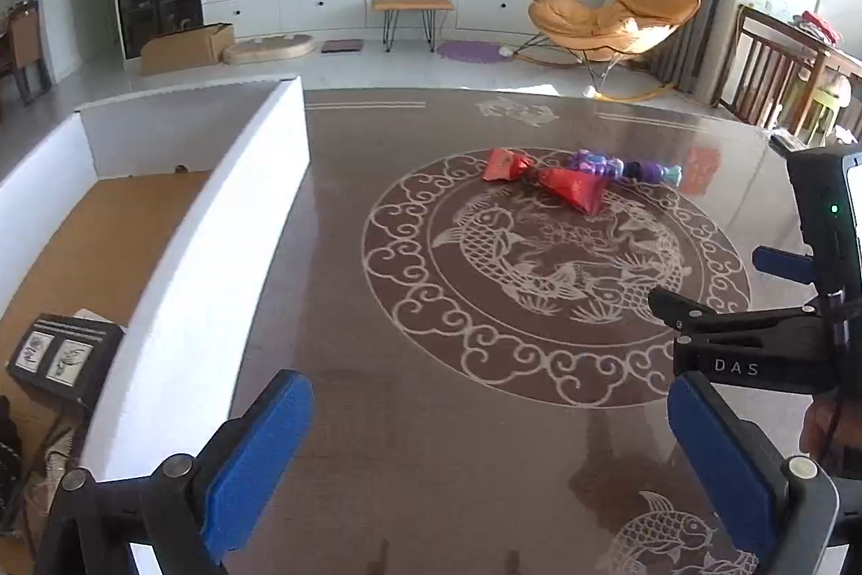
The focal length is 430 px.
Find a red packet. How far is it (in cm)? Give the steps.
Position in the image: (576, 187)
Edges: (537, 178), (602, 197)
Size in the image = sqrt((602 - 537)**2 + (197 - 178)**2) = 68 px
Real size ~ 6.7 cm
Distance from the camera = focal length * real size / size in the image = 430 * 6.7 / 68 = 42.4 cm
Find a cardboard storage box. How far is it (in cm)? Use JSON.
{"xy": [188, 48], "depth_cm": 203.2}
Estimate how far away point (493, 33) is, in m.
2.570
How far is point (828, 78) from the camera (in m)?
1.631
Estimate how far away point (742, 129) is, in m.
0.688
